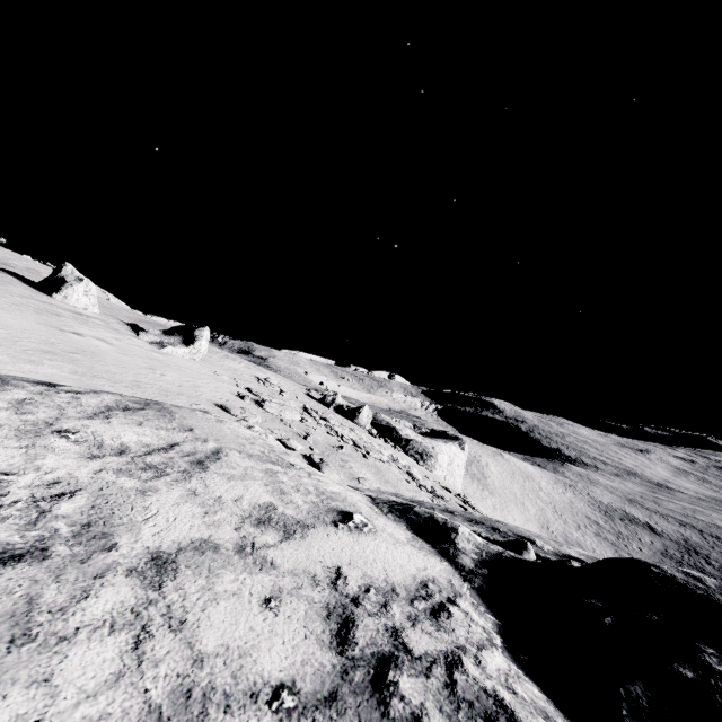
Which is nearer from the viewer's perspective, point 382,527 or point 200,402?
point 382,527

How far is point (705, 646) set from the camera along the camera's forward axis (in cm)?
533

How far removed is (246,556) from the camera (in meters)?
5.14

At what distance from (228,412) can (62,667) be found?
1332 cm

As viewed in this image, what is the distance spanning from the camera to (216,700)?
329cm

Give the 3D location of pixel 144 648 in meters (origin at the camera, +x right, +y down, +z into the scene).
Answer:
(-2.09, 2.77, 3.49)

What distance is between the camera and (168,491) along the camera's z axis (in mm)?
6000

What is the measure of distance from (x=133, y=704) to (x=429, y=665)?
3.05 metres

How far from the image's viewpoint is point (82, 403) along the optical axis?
8.22 m

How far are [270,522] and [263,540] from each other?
0.60 meters

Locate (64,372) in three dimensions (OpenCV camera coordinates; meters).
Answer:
(-9.12, 0.36, 11.12)

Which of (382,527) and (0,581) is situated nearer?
(0,581)

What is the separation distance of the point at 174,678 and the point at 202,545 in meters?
1.85

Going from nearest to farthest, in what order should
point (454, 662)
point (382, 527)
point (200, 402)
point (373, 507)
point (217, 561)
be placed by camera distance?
point (454, 662), point (217, 561), point (382, 527), point (373, 507), point (200, 402)

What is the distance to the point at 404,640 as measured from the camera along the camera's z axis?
4504 mm

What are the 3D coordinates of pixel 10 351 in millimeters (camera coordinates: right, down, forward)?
(-10310, -282, 10625)

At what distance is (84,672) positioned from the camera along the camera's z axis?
3.10m

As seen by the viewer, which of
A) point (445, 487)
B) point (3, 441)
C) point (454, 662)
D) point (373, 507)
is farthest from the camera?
point (445, 487)

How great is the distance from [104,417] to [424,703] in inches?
305

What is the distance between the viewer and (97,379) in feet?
39.0

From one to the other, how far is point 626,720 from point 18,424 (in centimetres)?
989

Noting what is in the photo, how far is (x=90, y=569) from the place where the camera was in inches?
161

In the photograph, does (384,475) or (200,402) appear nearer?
(200,402)
